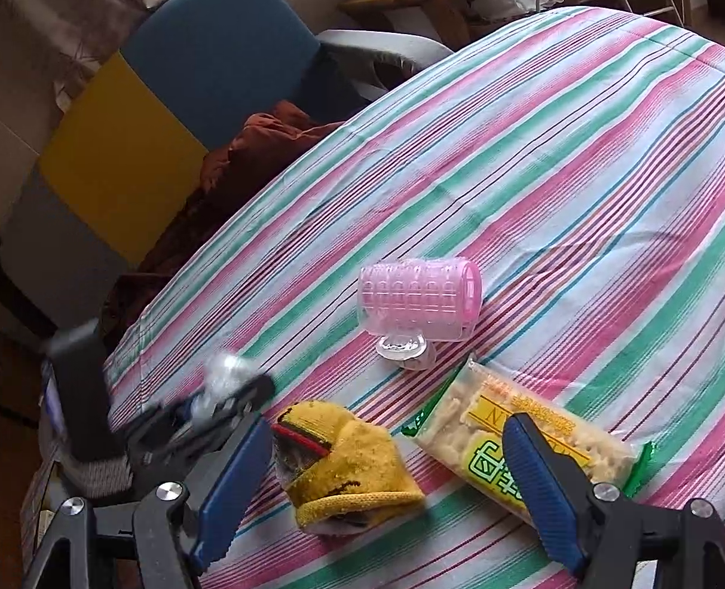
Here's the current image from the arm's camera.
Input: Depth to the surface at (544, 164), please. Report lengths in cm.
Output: I'd say 23.0 cm.
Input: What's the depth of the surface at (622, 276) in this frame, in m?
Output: 0.164 m, roughly.
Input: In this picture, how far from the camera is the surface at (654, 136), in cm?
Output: Close to 18.9 cm.
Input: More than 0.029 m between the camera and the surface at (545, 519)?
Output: yes
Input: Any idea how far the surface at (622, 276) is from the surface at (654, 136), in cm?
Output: roughly 13.4 cm
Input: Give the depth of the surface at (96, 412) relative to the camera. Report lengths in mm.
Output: It's 130 mm away.
